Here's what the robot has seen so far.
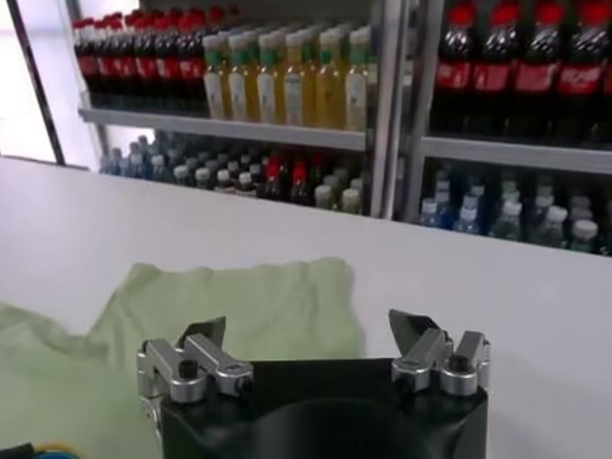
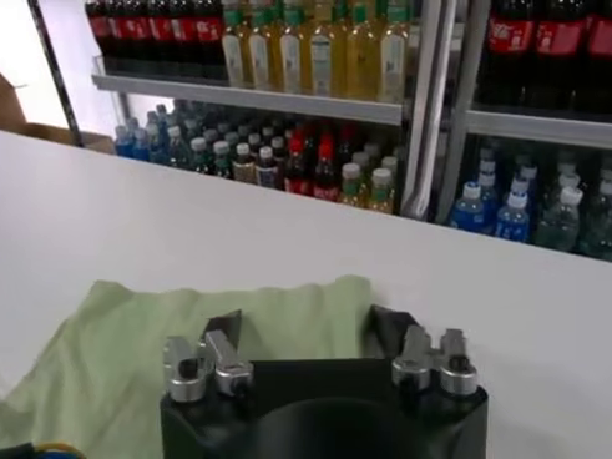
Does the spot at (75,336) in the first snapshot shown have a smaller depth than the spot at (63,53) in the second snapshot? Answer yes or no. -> yes
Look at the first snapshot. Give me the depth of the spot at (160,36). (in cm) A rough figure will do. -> 102 cm
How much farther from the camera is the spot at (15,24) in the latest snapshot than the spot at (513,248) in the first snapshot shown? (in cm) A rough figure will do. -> 177 cm
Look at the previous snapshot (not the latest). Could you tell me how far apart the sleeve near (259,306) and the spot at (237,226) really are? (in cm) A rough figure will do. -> 12 cm
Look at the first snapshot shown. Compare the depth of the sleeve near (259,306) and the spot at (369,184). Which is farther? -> the spot at (369,184)
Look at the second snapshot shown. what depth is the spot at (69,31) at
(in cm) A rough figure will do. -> 194 cm
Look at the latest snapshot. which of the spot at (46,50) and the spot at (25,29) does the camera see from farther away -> the spot at (25,29)
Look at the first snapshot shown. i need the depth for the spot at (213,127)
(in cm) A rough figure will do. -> 102 cm
